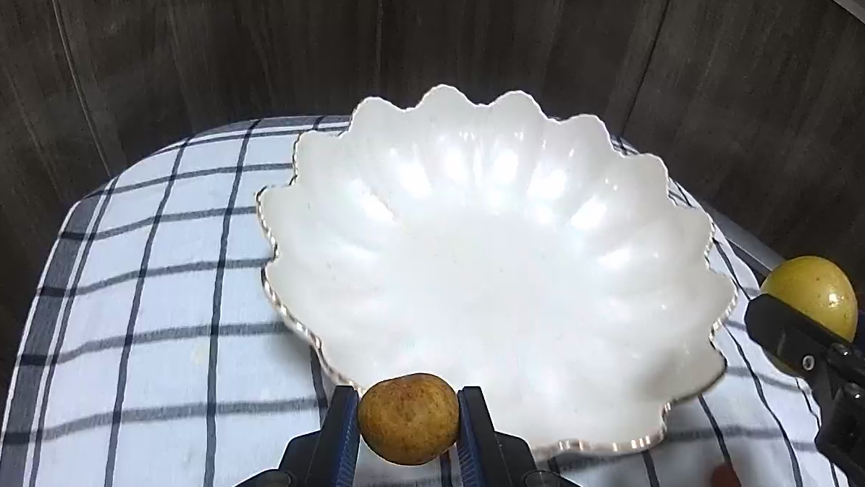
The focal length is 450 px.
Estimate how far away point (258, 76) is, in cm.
48.7
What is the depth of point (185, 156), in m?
0.361
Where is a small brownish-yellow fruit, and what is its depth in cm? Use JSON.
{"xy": [410, 416], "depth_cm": 10.7}
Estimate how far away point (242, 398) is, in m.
0.230
